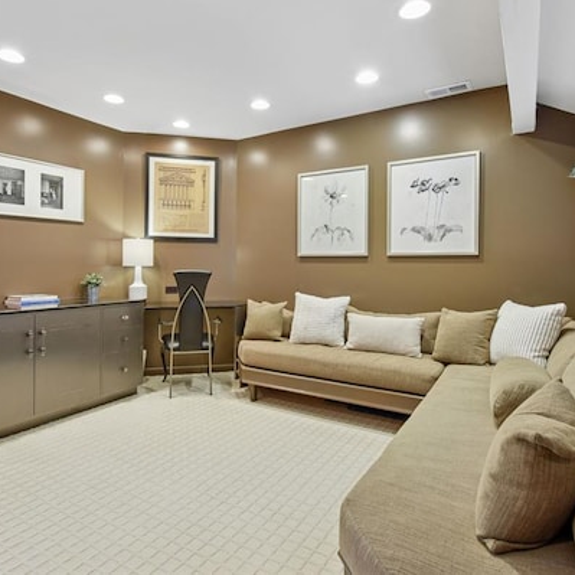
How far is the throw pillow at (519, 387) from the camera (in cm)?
178.8
